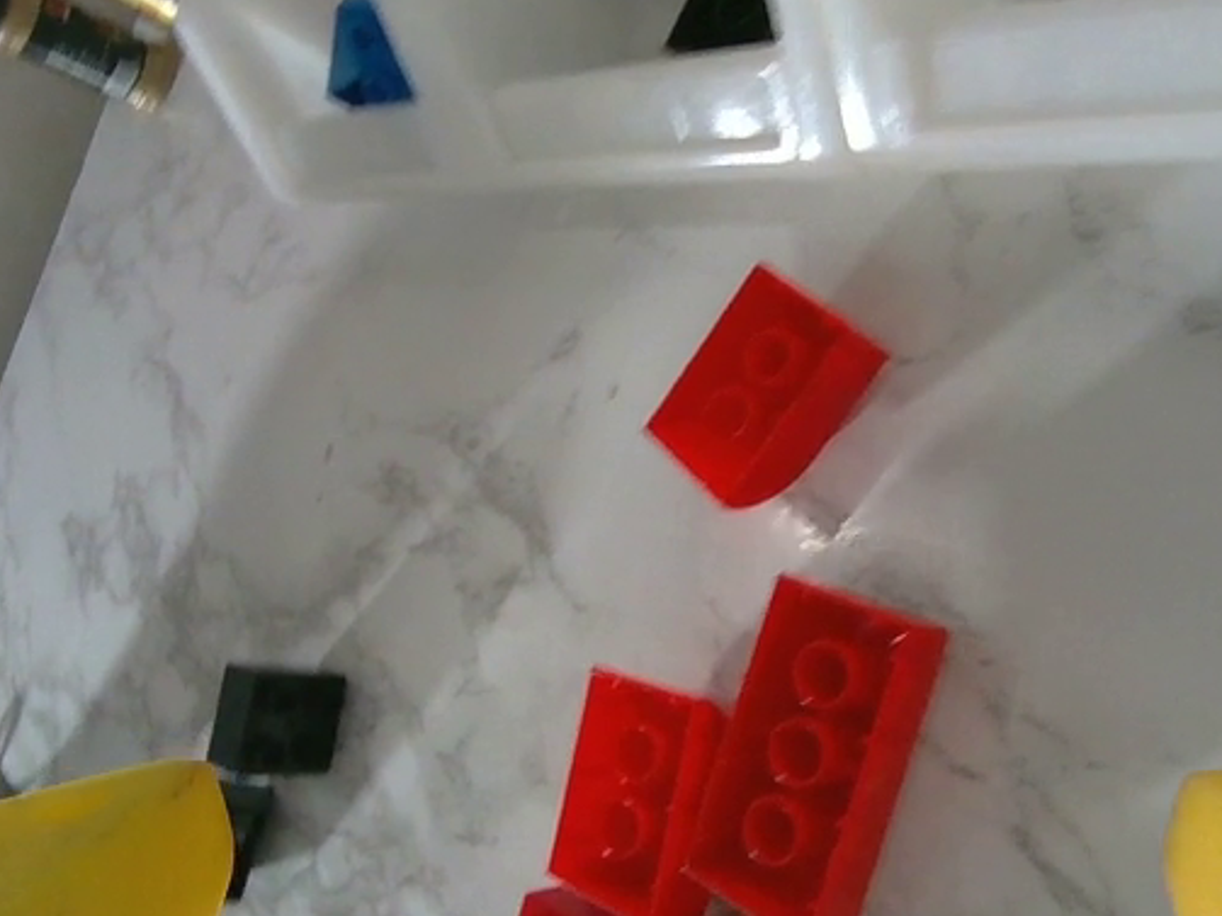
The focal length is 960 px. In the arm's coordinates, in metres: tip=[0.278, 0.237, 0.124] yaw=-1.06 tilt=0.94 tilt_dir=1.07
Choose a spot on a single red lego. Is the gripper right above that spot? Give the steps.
Single red lego: at (761, 387)
Going straight down, the gripper lands at: (1045, 794)
Error right in the picture ≈ -0.045 m
Error up in the picture ≈ 0.085 m
Picture right, in the arm's axes = (cos(yaw), sin(yaw)) = (cos(-1.06), sin(-1.06)) = (0.489, -0.872)
Picture up, in the arm's axes = (-sin(yaw), cos(yaw)) = (0.872, 0.489)
Move = error right * picture right + error up * picture up = -0.045 * (0.489, -0.872) + 0.085 * (0.872, 0.489) = (0.052, 0.081) m
New position = tip + move = (0.278, 0.237) + (0.052, 0.081) = (0.330, 0.318) m
Length of the move = sqrt(0.052^2 + 0.081^2) = 0.096 m
Lined up (within 0.02 m)? 0.096 >= 0.02, so no
